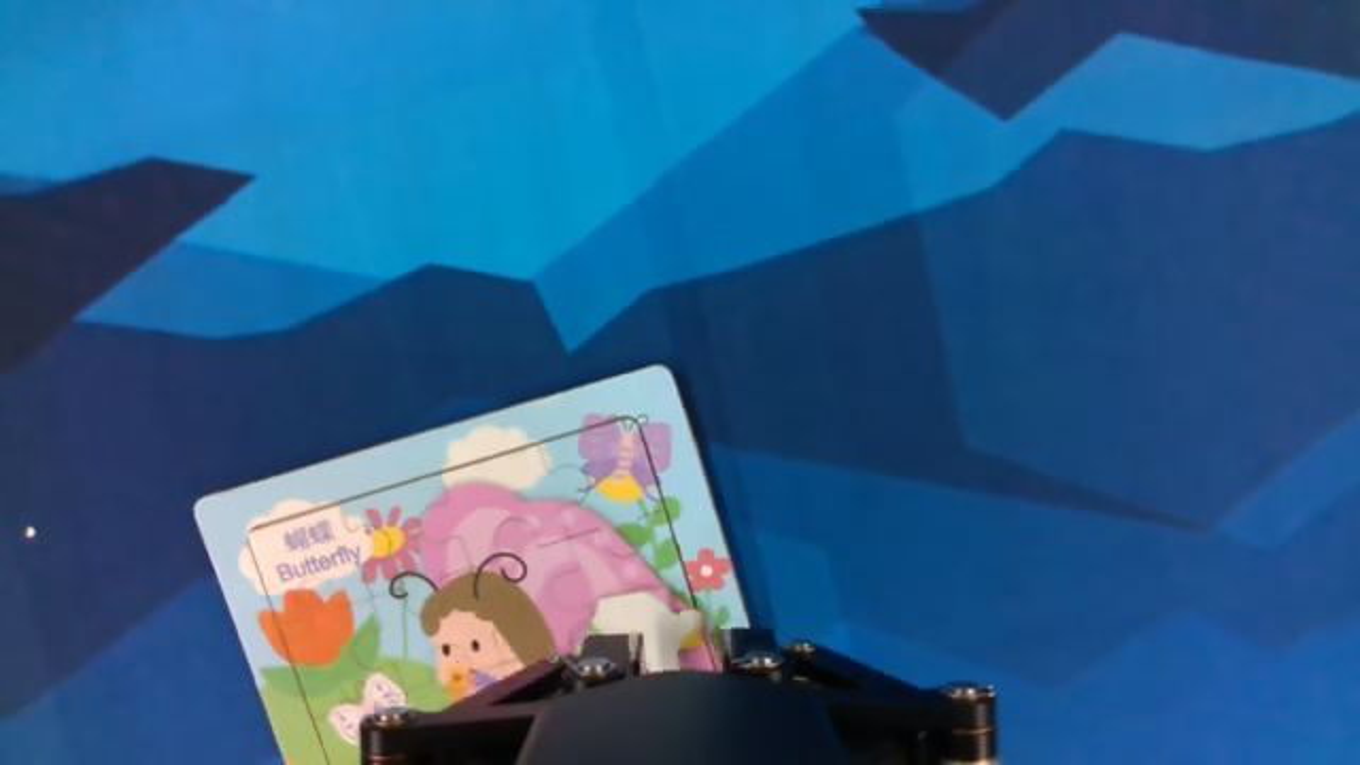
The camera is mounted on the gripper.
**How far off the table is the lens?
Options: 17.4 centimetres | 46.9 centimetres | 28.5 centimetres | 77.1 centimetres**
28.5 centimetres

